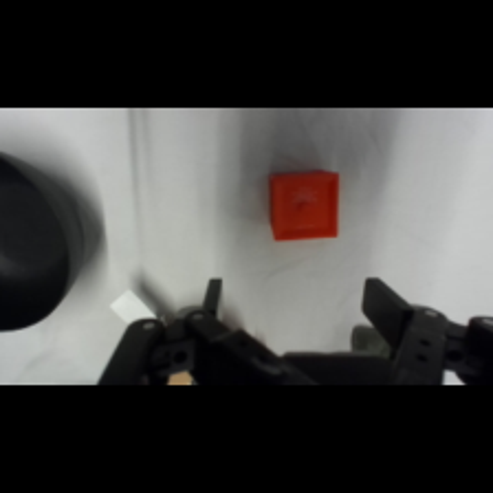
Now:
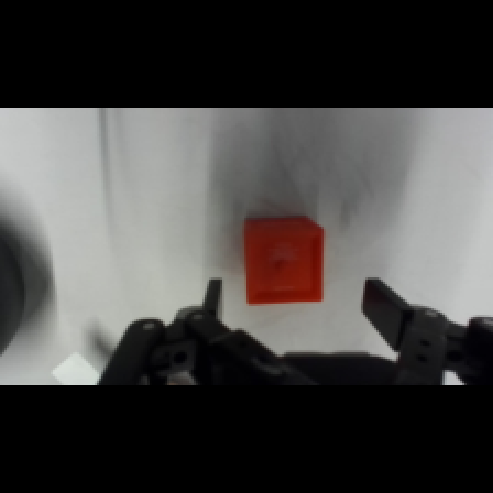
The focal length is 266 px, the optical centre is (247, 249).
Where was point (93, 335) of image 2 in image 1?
[138, 281]
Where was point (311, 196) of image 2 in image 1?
[326, 152]
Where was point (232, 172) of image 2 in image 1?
[257, 132]
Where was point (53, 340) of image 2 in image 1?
[105, 285]
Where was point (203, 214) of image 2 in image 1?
[232, 170]
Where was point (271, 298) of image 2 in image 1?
[294, 235]
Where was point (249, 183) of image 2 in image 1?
[272, 141]
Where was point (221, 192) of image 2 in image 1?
[247, 150]
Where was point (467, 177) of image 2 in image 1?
[465, 130]
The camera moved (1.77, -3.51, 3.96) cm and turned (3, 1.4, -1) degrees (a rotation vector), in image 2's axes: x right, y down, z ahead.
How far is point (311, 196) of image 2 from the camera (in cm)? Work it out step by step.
In image 1: (326, 152)
Lens distortion: small
Without the rotation = (326, 152) rotated by (-3, -1.4, 1) degrees = (319, 169)
Parallax in y = 169 - 196 = -27 px
Pixels from centre = 169 - 249 = -80 px
Depth = (focal length × move down - pixels from centre × move ahead) / parallax = (266 × (-3.51) - (-80) × 3.96) / (-27) = (-933.66 - (-316.8)) / (-27) = -616.86 / (-27) = 22.8 cm
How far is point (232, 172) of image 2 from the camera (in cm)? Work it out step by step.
In image 1: (257, 132)
Lens distortion: small
Without the rotation = (257, 132) rotated by (-3, -1.4, 1) degrees = (252, 148)
Parallax in y = 148 - 172 = -24 px
Pixels from centre = 148 - 249 = -101 px
Depth = (focal length × move down - pixels from centre × move ahead) / parallax = (266 × (-3.51) - (-101) × 3.96) / (-24) = (-933.66 - (-399.96)) / (-24) = -533.7 / (-24) = 22.2 cm
